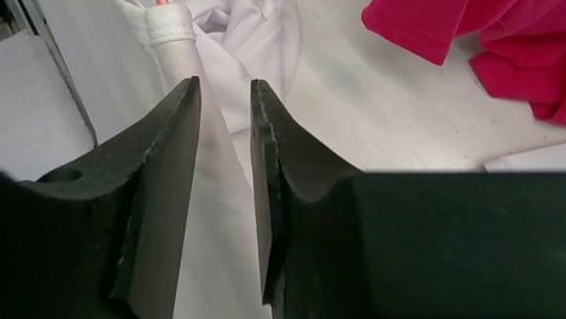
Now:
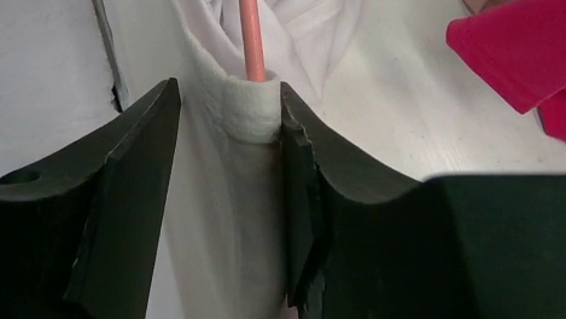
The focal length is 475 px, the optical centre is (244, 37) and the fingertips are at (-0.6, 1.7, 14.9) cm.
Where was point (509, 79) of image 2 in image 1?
[417, 36]
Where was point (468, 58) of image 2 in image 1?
[384, 32]
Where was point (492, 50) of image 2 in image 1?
[396, 15]
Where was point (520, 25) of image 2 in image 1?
out of view
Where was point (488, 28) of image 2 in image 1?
out of view
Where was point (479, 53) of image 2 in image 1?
[388, 23]
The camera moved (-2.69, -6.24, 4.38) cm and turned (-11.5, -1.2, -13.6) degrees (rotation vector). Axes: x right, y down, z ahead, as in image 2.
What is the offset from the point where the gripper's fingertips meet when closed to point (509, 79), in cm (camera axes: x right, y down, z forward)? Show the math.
In image 1: (417, 36)
Lens distortion: small
Corrected for the turn = (417, 36) rotated by (11.5, 1.2, 13.6) degrees = (437, -17)
Parallax in y = -17 − 79 = -96 px
Pixels from centre = -17 − 37 = -54 px
Depth = (focal length × move down − pixels from centre × move ahead) / parallax = (475 × (-6.24) − (-54) × 4.38) / (-96) = (-2964 − (-236.52)) / (-96) = -2727.48 / (-96) = 28.4 cm
Right of the camera ≈ 16.1 cm
Down from the camera ≈ 2.5 cm
Offset = (right, down, depth) − fingertips = (16.1, 2.5, 28.4) − (-0.6, 1.7, 14.9) = (16.7, 0.8, 13.5) cm
If I closed now, would that point be between the fingertips? no
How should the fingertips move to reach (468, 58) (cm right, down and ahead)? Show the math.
In image 1: (384, 32)
Lens distortion: small
Corrected for the turn = (384, 32) rotated by (11.5, 1.2, 13.6) degrees = (406, -29)
Parallax in y = -29 − 58 = -87 px
Pixels from centre = -29 − 37 = -66 px
Depth = (focal length × move down − pixels from centre × move ahead) / parallax = (475 × (-6.24) − (-66) × 4.38) / (-87) = (-2964 − (-289.08)) / (-87) = -2674.92 / (-87) = 30.7 cm
Right of the camera ≈ 14.7 cm
Down from the camera ≈ 1.4 cm
Offset = (right, down, depth) − fingertips = (14.7, 1.4, 30.7) − (-0.6, 1.7, 14.9) = (15.3, -0.3, 15.8) cm
If I closed now, would that point be between the fingertips? no
